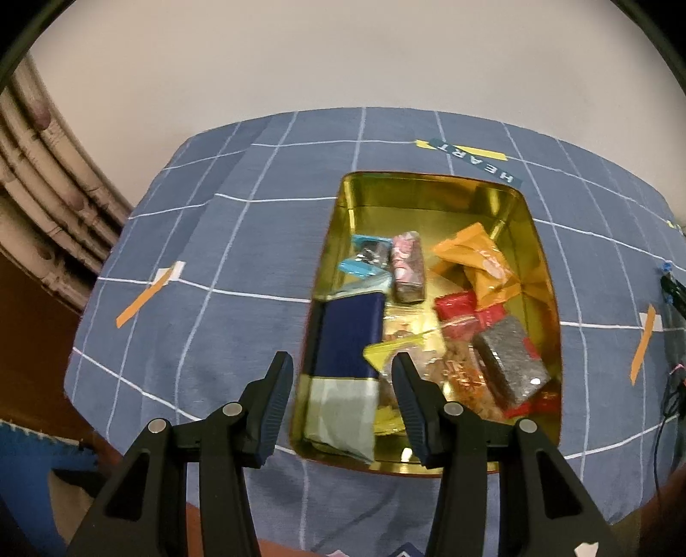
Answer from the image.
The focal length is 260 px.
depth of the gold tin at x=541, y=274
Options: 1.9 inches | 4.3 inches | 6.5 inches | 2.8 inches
6.5 inches
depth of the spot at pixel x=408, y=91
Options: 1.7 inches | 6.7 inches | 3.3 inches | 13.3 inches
13.3 inches
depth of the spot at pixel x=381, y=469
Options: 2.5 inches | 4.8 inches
4.8 inches
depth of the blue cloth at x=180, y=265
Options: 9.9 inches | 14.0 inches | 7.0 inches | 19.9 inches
9.9 inches
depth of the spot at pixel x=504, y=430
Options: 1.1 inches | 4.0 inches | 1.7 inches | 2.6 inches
2.6 inches
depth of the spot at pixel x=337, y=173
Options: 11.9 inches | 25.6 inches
11.9 inches
